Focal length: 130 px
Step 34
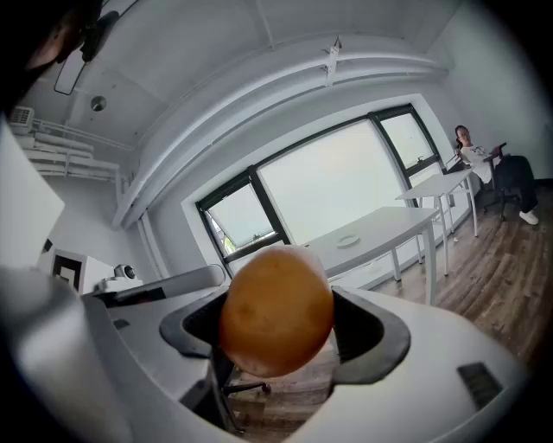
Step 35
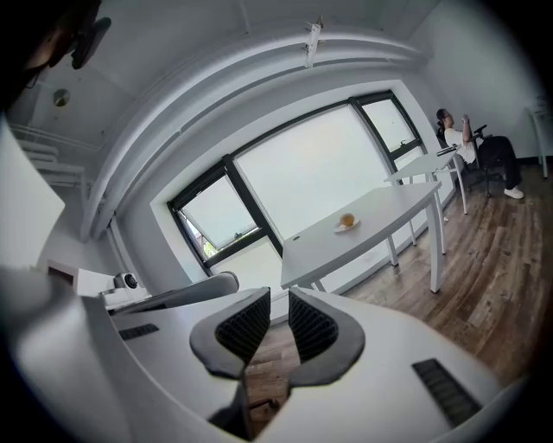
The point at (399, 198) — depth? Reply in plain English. 0.52 metres.
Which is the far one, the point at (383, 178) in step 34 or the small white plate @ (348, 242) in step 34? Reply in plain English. The point at (383, 178) in step 34 is further away.
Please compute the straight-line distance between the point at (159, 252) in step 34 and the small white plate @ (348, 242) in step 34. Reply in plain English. Best guess: 2.34 metres.
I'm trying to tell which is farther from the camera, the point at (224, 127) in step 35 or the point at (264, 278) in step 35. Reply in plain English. The point at (264, 278) in step 35 is deeper.
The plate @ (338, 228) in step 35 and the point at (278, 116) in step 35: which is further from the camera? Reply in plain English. I think the point at (278, 116) in step 35.
